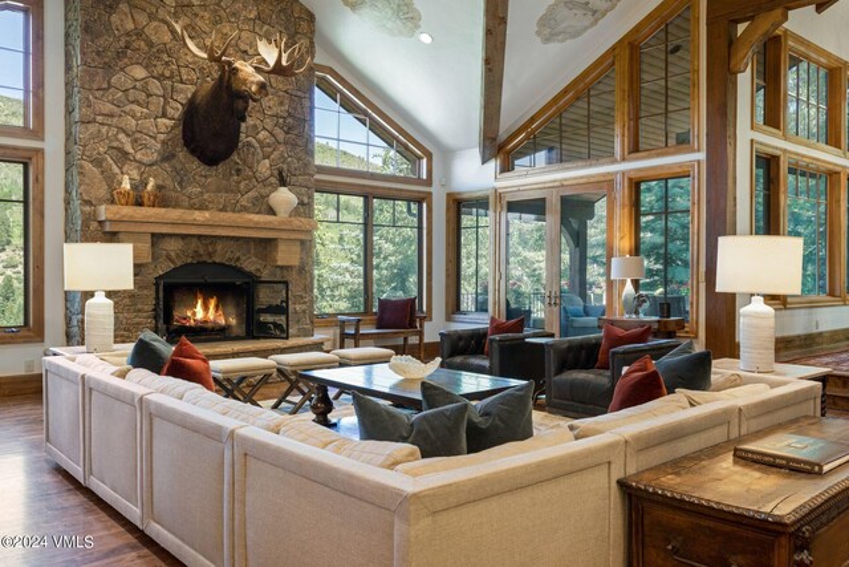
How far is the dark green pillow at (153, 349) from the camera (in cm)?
387.9
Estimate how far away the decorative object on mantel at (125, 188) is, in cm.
638.3
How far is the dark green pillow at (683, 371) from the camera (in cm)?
319.5
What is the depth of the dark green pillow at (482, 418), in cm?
223.4
